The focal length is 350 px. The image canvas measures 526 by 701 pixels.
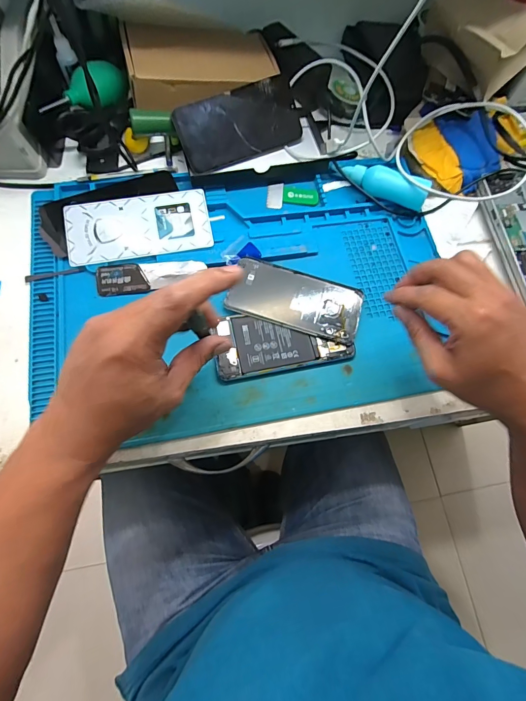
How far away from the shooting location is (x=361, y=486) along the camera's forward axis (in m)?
0.516

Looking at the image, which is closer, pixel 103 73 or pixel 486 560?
pixel 103 73

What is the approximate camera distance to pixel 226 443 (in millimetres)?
355

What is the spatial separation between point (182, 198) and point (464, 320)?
13.06 inches

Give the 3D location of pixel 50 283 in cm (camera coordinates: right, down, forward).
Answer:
(-23.3, -7.4, 38.6)

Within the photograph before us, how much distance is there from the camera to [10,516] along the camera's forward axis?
0.237 m

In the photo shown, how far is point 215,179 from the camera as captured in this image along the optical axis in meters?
0.440

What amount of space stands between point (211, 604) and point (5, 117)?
59.3 cm

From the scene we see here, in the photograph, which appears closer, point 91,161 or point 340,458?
point 91,161

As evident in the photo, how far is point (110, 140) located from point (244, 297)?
0.273 meters

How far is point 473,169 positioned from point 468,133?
4.8 cm

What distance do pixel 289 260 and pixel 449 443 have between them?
2.992ft

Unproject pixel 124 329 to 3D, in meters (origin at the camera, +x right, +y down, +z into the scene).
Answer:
(-0.089, -0.014, 0.227)

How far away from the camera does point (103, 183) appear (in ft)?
1.390

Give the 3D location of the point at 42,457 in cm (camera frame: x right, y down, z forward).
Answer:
(-15.3, 7.4, 24.4)

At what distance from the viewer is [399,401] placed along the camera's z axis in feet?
1.257

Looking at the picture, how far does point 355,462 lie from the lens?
0.539 m

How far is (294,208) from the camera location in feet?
1.464

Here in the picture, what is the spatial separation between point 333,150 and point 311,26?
296 millimetres

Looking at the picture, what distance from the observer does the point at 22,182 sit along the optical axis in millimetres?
430

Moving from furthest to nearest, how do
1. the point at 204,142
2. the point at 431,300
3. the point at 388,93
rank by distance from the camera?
the point at 388,93 > the point at 204,142 > the point at 431,300

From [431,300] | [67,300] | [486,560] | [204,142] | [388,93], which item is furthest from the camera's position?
[486,560]

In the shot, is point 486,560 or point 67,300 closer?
point 67,300
